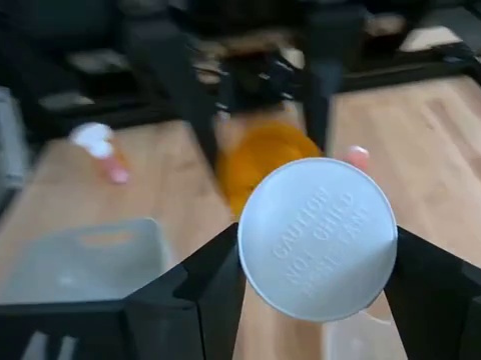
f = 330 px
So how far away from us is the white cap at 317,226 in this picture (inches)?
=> about 3.5 in
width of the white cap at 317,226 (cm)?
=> about 4.3 cm
